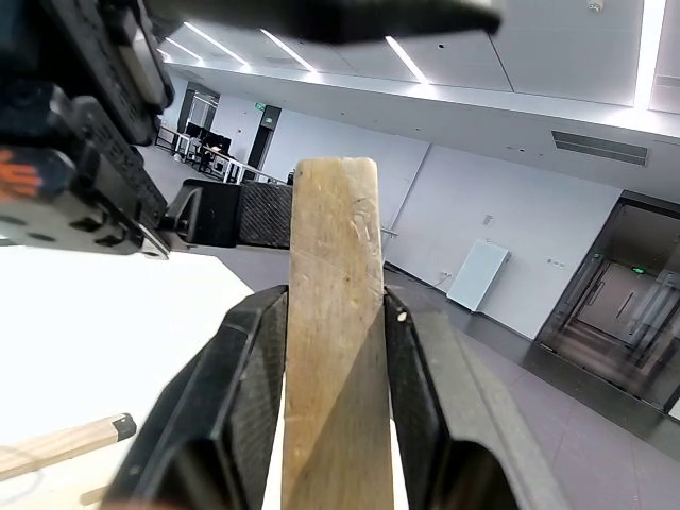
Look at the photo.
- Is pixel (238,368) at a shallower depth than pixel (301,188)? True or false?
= true
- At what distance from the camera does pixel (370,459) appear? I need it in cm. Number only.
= 8.3
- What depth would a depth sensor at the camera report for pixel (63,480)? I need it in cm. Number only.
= 23.8
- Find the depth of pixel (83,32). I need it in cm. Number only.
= 9.0
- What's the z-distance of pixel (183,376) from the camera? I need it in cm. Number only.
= 6.2
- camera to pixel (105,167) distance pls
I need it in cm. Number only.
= 9.9
